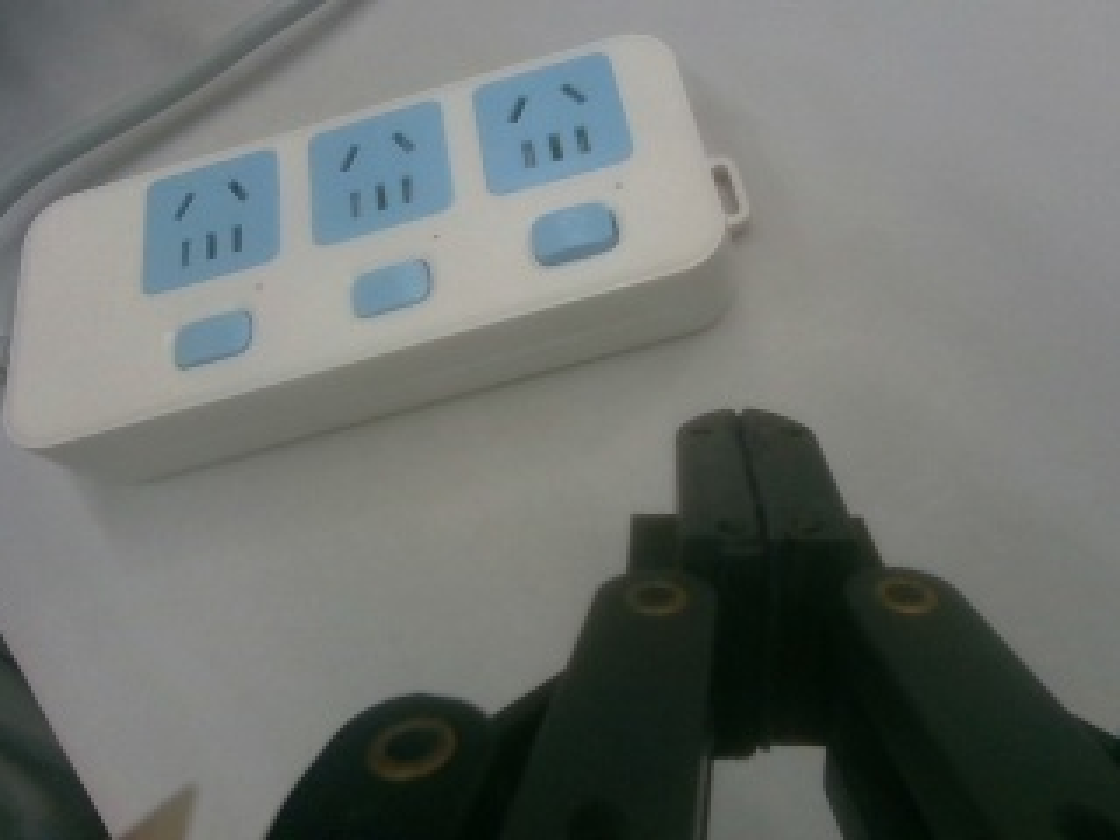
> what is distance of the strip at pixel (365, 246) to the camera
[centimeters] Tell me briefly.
Relative to the camera, the strip at pixel (365, 246) sits at a depth of 17.0cm.
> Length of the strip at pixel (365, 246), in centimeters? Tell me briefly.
End to end, the strip at pixel (365, 246) spans about 17.5cm.
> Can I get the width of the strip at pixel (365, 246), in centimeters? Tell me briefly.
The breadth of the strip at pixel (365, 246) is about 7.2cm.
